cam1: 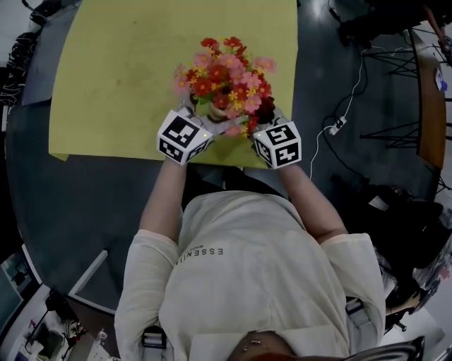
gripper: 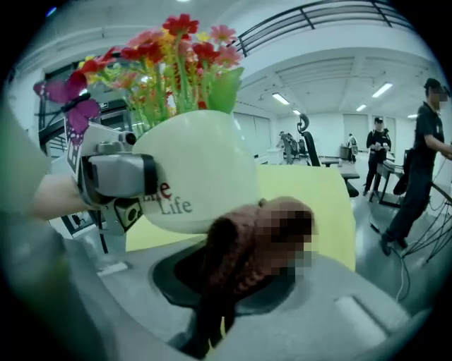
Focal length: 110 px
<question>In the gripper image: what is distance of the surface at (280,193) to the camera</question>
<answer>411 mm</answer>
